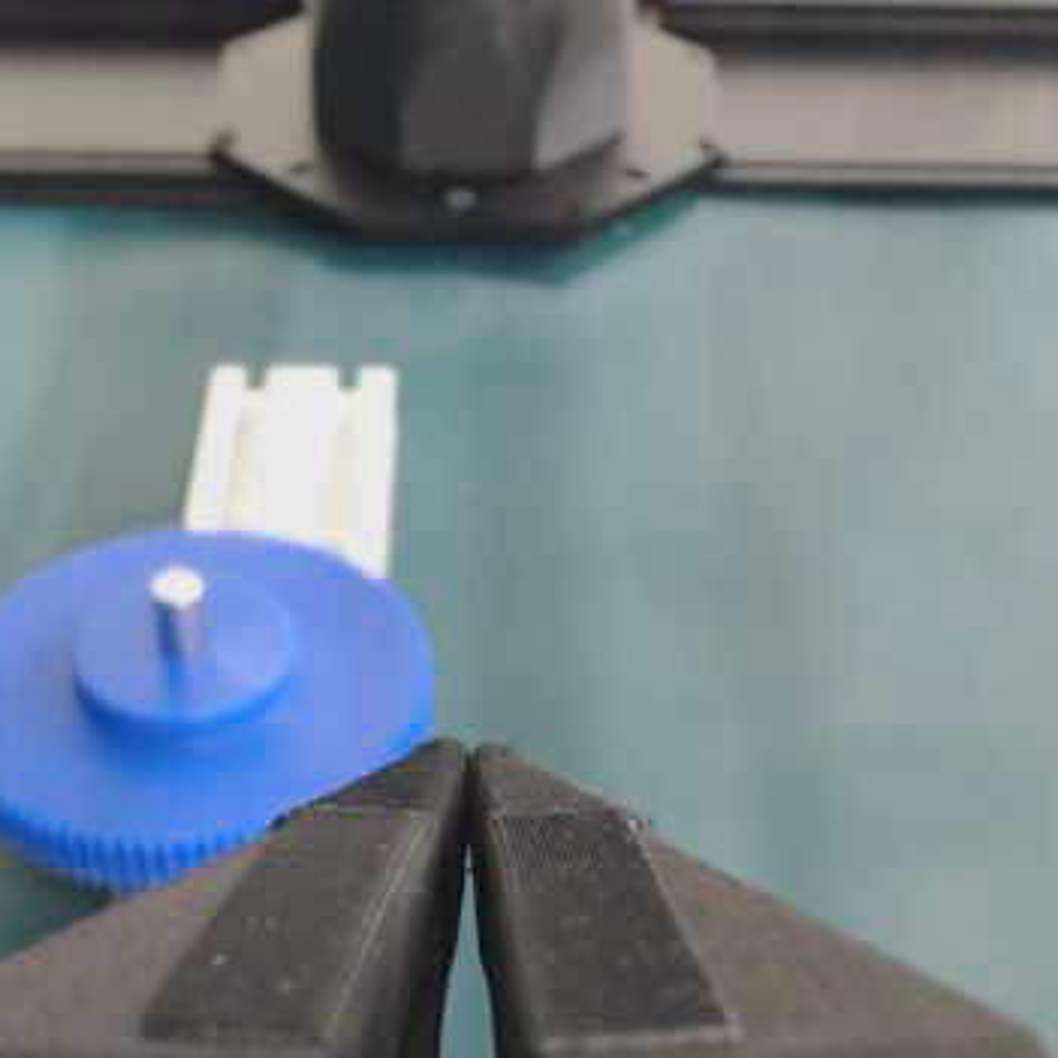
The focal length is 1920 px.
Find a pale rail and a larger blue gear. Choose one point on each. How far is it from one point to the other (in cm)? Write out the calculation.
Pale rail: pixel (293, 462), depth: about 61.3 cm
Larger blue gear: pixel (185, 703), depth: about 44.7 cm
Difference in the image plane: about 7.8 cm
Depth difference = 61.3 - 44.7 = 16.6 cm
Straight-line distance = sqrt(difference in the image plane^2 + depth difference^2) = sqrt(7.8^2 + 16.6^2) = 18.3 cm
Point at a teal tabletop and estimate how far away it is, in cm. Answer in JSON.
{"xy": [920, 601], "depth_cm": 59.3}
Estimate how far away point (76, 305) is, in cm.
73.5
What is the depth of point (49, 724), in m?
0.459
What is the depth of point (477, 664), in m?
0.562
